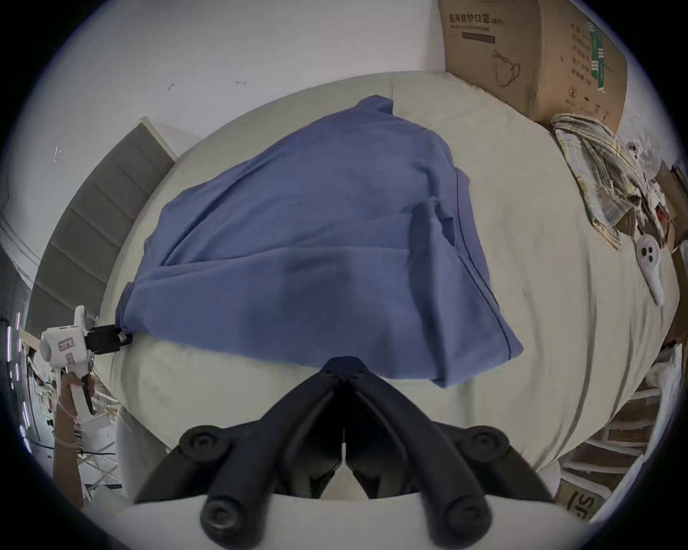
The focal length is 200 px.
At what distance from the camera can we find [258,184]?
0.887 ft

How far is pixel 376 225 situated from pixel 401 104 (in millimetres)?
377

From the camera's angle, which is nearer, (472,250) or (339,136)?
(472,250)

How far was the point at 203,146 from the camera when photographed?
0.62 m

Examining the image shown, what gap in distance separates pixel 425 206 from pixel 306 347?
0.17m

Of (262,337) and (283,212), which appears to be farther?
(283,212)

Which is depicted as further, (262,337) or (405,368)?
(262,337)

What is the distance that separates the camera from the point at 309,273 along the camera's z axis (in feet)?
0.59

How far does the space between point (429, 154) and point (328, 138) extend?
0.15 metres

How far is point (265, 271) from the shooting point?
190 millimetres

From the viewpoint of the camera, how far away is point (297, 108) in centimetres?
47.4

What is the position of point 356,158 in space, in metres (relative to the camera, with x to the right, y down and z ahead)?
(0.017, -0.155, 0.240)

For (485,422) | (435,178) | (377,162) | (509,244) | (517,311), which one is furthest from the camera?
(377,162)

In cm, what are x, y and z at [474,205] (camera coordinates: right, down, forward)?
(14.2, -7.6, 18.3)

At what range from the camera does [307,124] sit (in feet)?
1.24

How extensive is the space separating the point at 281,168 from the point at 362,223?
179mm

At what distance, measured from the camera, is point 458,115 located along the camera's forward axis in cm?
28.0

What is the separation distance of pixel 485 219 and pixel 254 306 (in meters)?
0.25

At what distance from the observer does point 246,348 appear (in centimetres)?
17.2

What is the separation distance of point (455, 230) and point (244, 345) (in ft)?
0.74

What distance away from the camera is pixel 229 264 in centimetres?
20.0

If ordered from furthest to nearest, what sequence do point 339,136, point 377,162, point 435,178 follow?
1. point 339,136
2. point 377,162
3. point 435,178

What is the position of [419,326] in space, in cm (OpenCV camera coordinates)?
(5.8, 3.9, 14.5)
